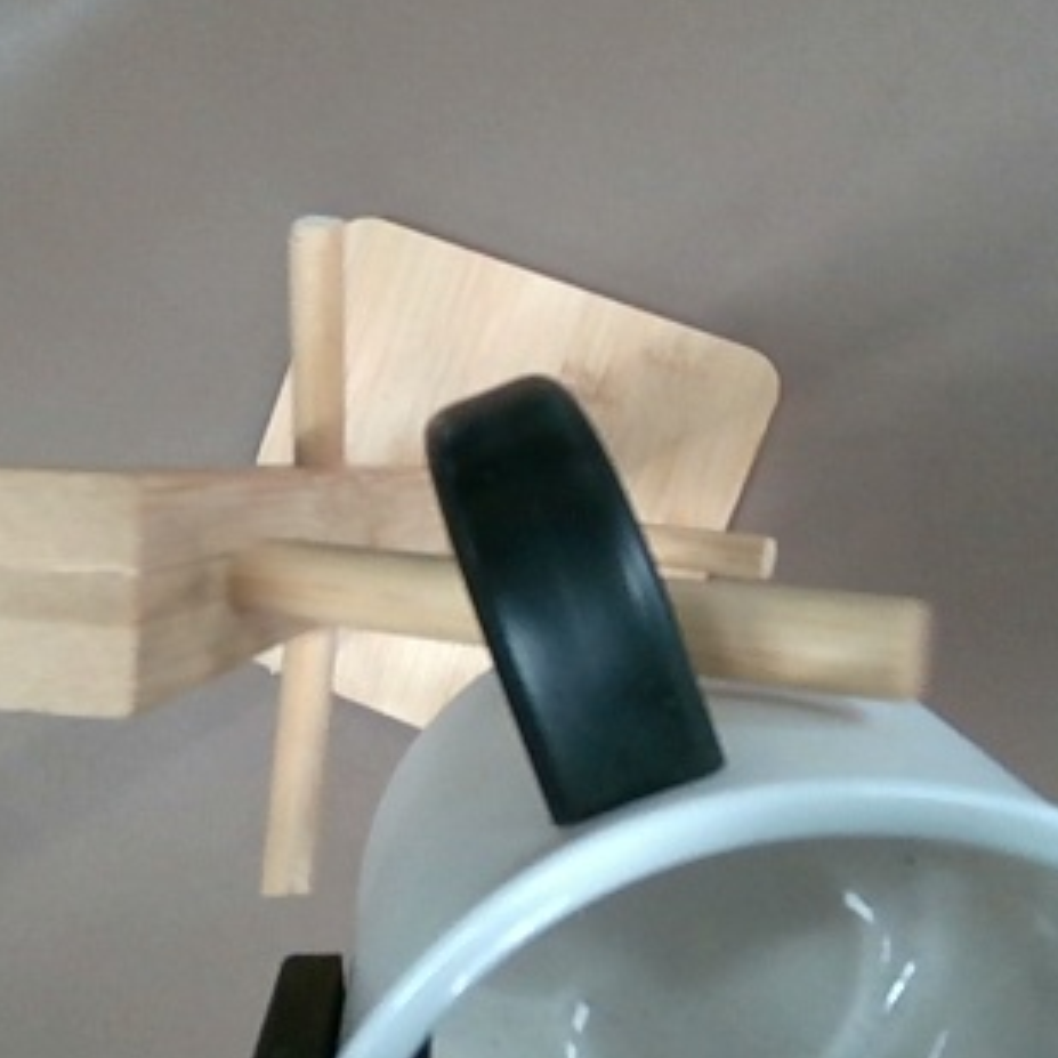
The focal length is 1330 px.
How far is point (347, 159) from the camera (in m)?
0.466
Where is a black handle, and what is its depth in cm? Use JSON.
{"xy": [542, 529], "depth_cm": 11.0}
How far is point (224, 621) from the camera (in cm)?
15.5
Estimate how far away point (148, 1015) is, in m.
0.507
